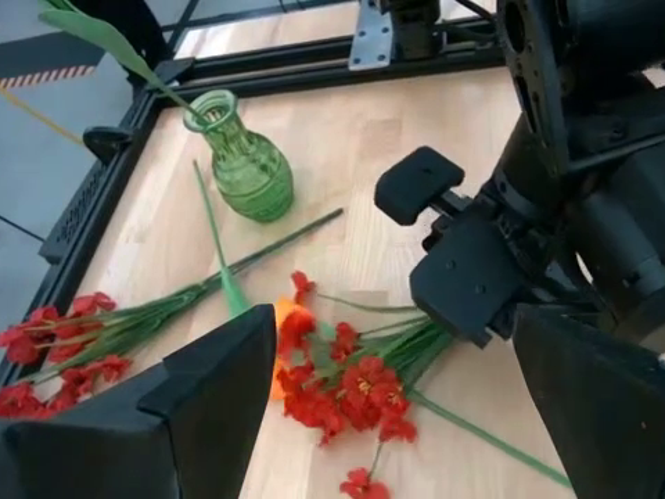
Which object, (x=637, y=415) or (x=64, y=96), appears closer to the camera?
(x=637, y=415)

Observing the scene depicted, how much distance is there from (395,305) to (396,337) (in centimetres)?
3.8

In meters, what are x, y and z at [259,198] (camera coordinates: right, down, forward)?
(-0.070, -0.049, 0.439)

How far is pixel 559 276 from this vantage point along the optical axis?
0.220 meters

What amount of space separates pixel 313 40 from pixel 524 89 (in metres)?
0.487

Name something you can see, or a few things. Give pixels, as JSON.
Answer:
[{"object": "orange bloom", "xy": [283, 311]}]

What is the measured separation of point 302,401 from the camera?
13.20 inches

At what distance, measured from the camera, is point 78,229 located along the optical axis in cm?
53.1

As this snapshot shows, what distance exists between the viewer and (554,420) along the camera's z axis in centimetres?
8.6

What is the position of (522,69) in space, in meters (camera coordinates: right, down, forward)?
(0.071, -0.067, 0.164)

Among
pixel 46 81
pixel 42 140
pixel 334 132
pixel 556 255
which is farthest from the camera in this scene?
pixel 46 81

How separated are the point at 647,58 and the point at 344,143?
0.374 metres

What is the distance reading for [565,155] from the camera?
0.521 feet

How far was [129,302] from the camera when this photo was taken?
472 mm

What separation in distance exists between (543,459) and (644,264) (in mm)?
203

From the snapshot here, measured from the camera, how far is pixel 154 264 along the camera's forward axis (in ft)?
1.610

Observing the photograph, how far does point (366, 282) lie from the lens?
1.335 feet

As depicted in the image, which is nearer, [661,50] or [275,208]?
[661,50]
